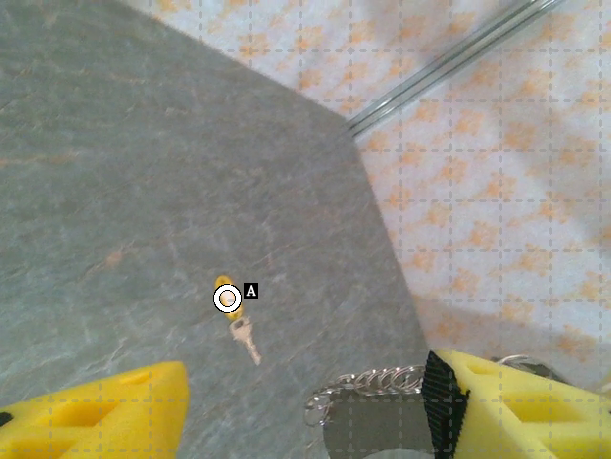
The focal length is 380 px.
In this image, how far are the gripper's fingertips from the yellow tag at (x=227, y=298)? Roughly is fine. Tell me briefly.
Something like 0.32 metres.

